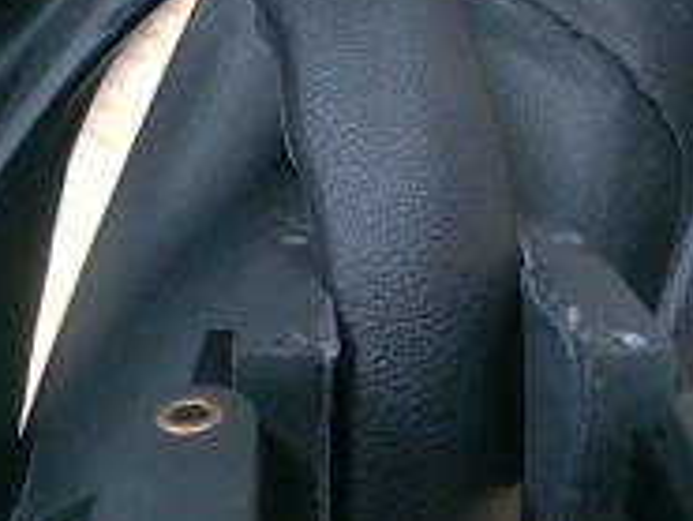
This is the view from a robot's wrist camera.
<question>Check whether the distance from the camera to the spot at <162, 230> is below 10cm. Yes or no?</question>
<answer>No.</answer>
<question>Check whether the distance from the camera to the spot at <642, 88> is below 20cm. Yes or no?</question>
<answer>Yes.</answer>
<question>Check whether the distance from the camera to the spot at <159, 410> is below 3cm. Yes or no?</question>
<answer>No.</answer>
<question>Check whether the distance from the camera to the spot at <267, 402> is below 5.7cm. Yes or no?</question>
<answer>No.</answer>
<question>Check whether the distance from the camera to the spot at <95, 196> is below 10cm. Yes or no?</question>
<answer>No.</answer>
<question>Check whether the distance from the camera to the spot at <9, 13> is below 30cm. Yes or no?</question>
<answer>Yes.</answer>
